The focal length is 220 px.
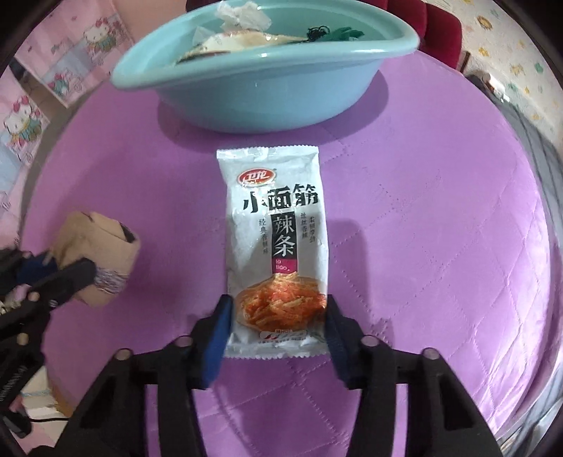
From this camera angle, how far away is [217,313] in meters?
0.097

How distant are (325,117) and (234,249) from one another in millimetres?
118

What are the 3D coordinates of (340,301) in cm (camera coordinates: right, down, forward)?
(4.2, 3.8, 13.5)

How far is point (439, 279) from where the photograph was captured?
0.418ft

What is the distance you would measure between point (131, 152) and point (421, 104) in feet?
1.152

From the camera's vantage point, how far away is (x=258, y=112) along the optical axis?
0.121 meters

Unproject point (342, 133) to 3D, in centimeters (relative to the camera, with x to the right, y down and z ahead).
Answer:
(5.9, -10.0, 17.2)

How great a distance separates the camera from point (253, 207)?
12.0 centimetres

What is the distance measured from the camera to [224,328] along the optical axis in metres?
0.098

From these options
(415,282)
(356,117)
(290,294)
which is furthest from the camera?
(356,117)

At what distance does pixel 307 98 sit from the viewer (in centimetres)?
11.0

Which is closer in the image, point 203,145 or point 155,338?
point 155,338

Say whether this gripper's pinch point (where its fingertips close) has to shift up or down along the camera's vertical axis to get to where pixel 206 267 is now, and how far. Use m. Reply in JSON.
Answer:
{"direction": "up", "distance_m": 0.019}

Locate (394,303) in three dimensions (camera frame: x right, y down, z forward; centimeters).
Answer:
(8.0, 4.1, 12.9)

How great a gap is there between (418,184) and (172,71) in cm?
19.3

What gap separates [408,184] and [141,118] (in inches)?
12.72

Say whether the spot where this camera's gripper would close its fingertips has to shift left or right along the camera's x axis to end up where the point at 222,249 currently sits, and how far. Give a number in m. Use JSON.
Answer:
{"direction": "left", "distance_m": 0.042}

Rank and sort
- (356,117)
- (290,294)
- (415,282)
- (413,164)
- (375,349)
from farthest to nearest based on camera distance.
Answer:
(356,117)
(413,164)
(415,282)
(290,294)
(375,349)

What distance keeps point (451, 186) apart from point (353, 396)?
0.630 feet

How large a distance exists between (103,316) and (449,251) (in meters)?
0.314

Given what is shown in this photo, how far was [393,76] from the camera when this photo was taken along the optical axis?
0.637 feet

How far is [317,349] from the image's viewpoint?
11.0cm

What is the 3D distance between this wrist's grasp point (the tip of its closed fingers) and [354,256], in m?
0.060

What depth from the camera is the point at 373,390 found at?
2.04 inches

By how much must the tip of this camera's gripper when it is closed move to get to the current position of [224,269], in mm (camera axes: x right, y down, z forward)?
(-40, -18, 23)

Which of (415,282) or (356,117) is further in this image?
(356,117)

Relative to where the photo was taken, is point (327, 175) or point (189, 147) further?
point (189, 147)
